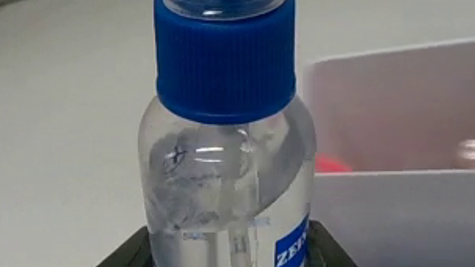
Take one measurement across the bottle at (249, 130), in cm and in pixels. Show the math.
Physical span ≈ 3.1 cm
Opposite edges: (140, 130), (312, 130)
Span in pixels = 312 - 140 = 172 px
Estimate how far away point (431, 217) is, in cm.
26.9
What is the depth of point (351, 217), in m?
0.29
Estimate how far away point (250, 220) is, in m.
0.11
